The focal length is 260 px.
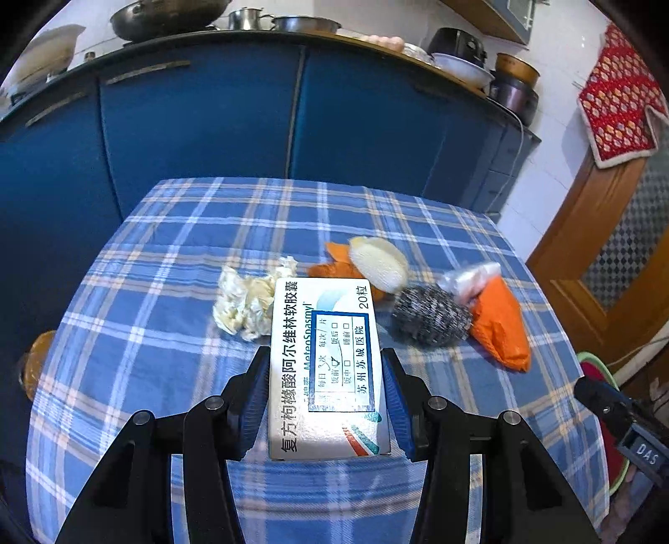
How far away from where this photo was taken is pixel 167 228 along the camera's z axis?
9.62 inches

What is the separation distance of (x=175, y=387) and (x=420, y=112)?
29.14 inches

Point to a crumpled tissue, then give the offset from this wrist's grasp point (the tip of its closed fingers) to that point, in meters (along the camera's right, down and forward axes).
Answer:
(247, 301), offset (-0.050, -0.025, 0.023)

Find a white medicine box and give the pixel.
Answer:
(326, 368)

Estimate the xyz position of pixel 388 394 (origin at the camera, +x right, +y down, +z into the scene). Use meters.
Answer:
(0.025, 0.044, 0.097)

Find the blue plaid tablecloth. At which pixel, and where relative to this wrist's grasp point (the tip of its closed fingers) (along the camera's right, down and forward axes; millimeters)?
(167,260), offset (-155, -60, 82)

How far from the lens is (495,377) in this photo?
0.582 ft

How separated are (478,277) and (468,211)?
23.3cm

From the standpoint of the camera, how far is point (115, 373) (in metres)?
0.132

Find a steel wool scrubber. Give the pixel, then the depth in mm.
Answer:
(430, 320), 170 mm

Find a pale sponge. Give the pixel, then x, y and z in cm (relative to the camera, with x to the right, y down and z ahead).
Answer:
(378, 263), at (3.4, -1.5, 17.1)

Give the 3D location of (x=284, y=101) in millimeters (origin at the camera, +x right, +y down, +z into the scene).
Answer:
(-84, -355, 400)

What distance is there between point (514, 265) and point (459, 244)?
10.0cm

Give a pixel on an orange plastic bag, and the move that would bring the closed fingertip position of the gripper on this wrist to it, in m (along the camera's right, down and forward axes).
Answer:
(499, 327), offset (0.146, 0.000, 0.052)

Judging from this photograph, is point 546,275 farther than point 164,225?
Yes

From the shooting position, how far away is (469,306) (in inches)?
8.46

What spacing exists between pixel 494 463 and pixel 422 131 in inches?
29.47

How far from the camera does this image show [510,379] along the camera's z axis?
0.579 ft

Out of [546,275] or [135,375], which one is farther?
[546,275]

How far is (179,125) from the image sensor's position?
1.106 feet

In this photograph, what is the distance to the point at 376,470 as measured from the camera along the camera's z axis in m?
0.125

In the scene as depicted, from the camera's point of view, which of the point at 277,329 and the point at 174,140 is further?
the point at 174,140

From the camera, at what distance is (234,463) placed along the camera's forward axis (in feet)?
0.380
